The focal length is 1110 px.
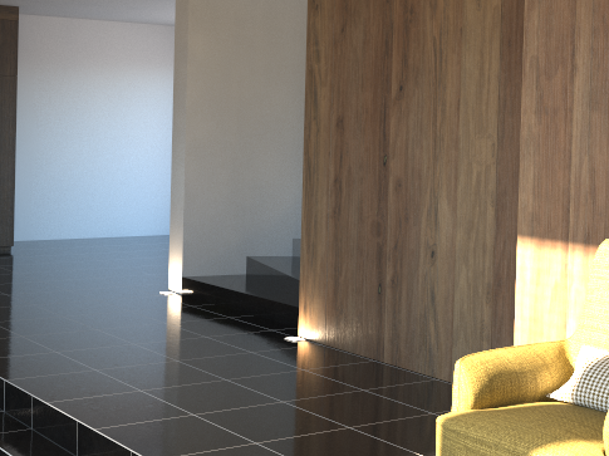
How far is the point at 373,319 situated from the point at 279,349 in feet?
2.24

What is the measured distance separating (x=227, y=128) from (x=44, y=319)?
246 cm

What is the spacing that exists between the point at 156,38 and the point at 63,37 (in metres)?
1.29

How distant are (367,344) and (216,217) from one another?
2.77 meters

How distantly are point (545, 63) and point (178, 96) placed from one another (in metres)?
5.04

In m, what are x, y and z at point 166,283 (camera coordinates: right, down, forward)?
(-1.27, 0.50, 10.21)

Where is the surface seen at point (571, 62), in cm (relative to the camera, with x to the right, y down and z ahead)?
(116, -72, 488)

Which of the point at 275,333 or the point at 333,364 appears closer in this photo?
the point at 333,364

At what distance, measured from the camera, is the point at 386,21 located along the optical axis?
7.05 metres

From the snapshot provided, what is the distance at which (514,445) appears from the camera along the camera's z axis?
3.74 meters

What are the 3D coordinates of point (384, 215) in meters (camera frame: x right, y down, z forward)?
(0.51, -0.08, 7.14)

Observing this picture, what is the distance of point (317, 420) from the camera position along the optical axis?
19.0 feet

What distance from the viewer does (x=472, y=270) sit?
6.54 metres

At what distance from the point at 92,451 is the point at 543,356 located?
2.28 meters

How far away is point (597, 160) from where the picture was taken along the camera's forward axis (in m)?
4.80

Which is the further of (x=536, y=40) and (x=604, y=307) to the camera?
(x=536, y=40)

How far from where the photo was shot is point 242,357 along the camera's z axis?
23.6 ft

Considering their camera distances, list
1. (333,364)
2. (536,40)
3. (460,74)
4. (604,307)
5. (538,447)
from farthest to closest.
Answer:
(333,364) → (460,74) → (536,40) → (604,307) → (538,447)

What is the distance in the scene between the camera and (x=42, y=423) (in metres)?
5.93

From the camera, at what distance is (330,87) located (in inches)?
296

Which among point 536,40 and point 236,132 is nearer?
point 536,40

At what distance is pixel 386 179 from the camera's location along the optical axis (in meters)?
7.11

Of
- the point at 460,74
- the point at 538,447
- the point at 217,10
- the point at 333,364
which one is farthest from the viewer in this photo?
the point at 217,10
